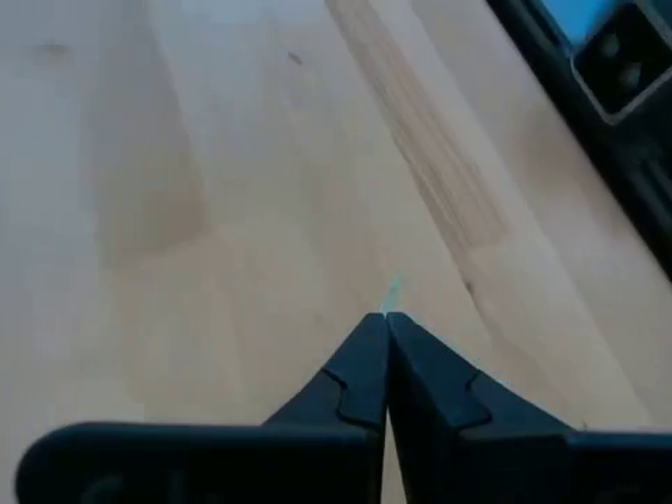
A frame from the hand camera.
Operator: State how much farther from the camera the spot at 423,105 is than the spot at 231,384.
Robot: ~6.5 cm.
